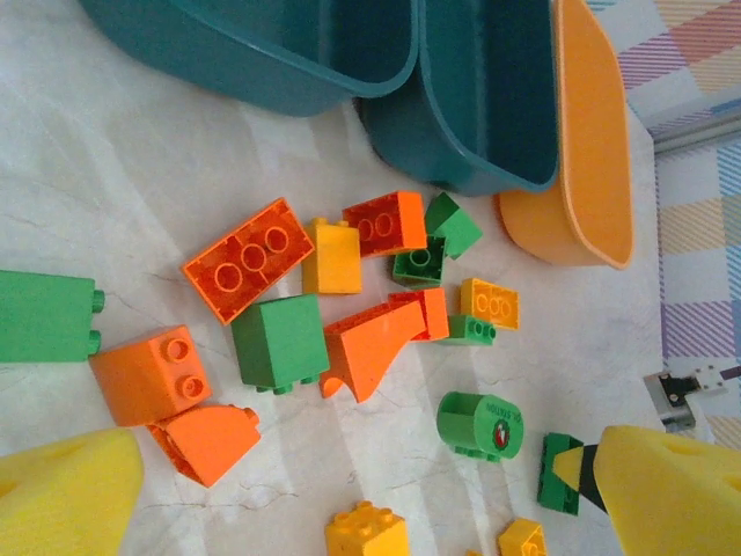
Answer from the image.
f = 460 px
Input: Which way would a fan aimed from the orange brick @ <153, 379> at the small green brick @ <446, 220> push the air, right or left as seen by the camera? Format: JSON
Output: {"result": "right"}
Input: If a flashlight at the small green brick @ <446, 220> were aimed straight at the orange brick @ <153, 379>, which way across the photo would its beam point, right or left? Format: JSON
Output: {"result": "left"}
